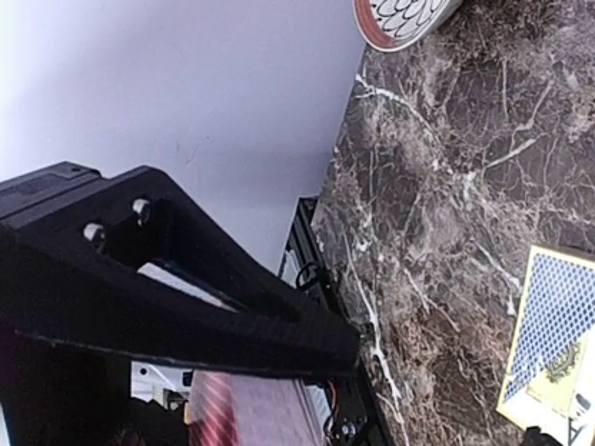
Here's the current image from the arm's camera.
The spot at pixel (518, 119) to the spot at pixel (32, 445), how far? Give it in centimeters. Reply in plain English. The distance of the spot at pixel (518, 119) from the spot at pixel (32, 445) is about 27.3 cm.
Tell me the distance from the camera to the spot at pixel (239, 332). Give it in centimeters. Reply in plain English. The estimated depth of the spot at pixel (239, 332) from the camera is 9.6 cm.
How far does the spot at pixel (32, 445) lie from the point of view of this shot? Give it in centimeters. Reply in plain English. The spot at pixel (32, 445) appears at a camera distance of 10.8 cm.
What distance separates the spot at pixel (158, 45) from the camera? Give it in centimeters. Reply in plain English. The spot at pixel (158, 45) appears at a camera distance of 47.7 cm.
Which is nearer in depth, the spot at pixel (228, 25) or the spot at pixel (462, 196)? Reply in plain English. When the spot at pixel (228, 25) and the spot at pixel (462, 196) are compared by distance to the camera, the closer is the spot at pixel (462, 196).
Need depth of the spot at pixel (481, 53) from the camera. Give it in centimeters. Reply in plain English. The spot at pixel (481, 53) sits 28.9 cm from the camera.
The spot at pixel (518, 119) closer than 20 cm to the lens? nope
